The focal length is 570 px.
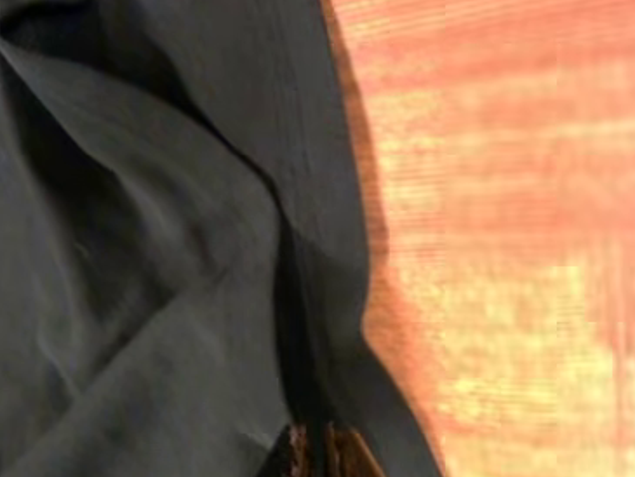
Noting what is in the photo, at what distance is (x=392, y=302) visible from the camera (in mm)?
164

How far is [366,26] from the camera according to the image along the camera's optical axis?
15.3 centimetres

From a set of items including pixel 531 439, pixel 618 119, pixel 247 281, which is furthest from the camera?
pixel 247 281

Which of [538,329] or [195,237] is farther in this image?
[195,237]

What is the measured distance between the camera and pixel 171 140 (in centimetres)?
17.6

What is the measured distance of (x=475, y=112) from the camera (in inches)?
5.76

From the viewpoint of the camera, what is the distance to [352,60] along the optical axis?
0.512ft

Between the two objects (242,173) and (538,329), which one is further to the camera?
(242,173)

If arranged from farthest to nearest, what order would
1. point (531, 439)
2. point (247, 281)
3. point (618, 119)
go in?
point (247, 281), point (531, 439), point (618, 119)

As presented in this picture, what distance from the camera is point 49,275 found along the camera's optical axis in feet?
0.685

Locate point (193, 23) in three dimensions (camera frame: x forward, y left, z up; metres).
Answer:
(0.168, 0.036, 0.064)

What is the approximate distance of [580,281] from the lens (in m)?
0.144

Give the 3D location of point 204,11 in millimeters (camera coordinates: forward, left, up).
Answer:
(167, 33, 67)

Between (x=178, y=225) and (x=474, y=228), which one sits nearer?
(x=474, y=228)

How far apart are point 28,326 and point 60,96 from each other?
92mm

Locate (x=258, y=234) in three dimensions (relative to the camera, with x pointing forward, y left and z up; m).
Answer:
(0.172, 0.018, 0.001)

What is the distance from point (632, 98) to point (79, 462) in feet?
0.726

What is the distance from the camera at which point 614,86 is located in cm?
13.4

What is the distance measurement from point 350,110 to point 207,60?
4.6 cm

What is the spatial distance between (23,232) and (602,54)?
198mm

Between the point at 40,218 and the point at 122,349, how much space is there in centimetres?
5.4

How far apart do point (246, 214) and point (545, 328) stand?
91 millimetres

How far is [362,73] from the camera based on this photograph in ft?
0.511
